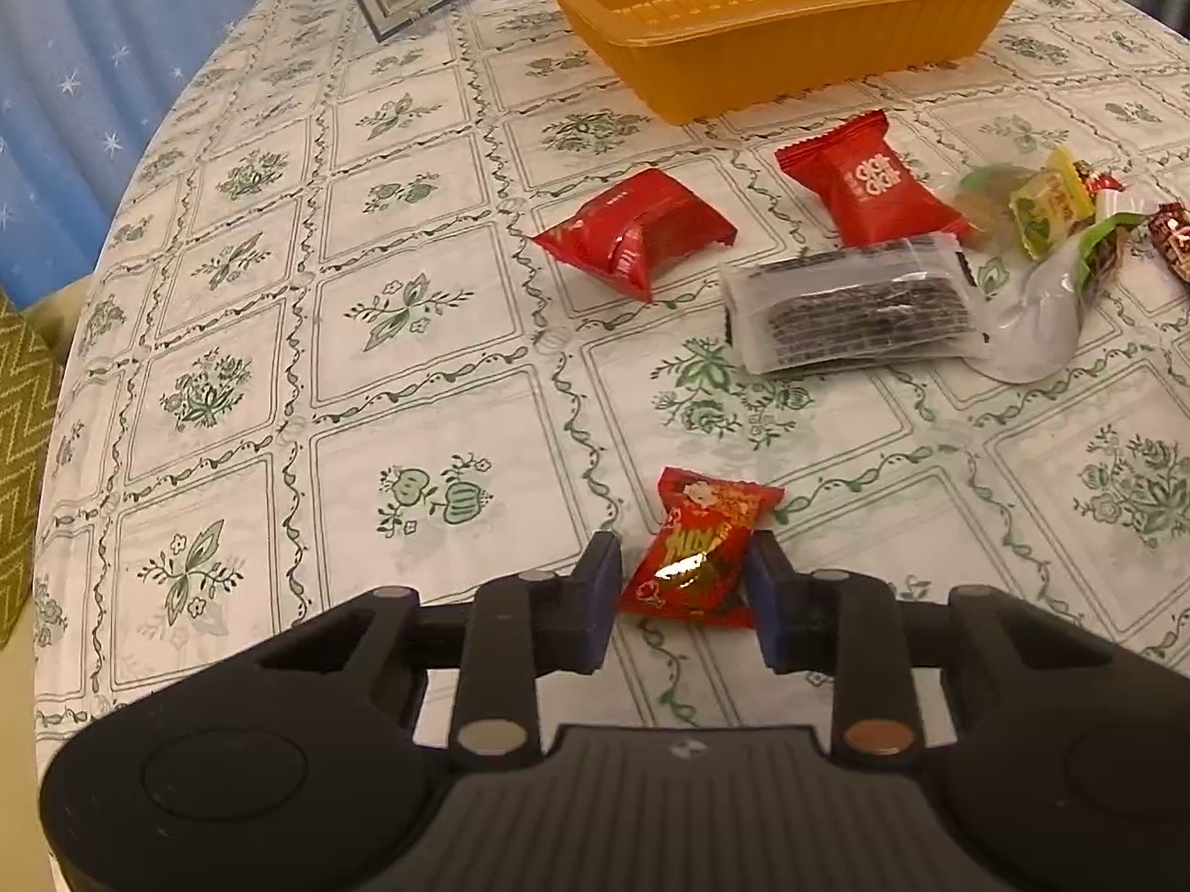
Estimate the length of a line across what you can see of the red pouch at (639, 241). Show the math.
Physical size ≈ 3.3 cm
Endpoints: (604, 192), (660, 270)
Apparent size = √((660 − 604)² + (270 − 192)²) = 96 px
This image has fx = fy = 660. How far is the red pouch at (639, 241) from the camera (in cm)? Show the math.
Distance from the camera = focal length × physical size ÷ apparent size = 660 × 3.3 ÷ 96 = 22.7 cm
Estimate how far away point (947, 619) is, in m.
0.090
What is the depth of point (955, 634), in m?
0.085
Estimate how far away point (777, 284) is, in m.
0.205
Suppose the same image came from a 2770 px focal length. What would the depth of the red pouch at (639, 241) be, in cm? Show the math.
Distance from the camera = focal length × physical size ÷ apparent size = 2770 × 3.3 ÷ 96 = 95.2 cm
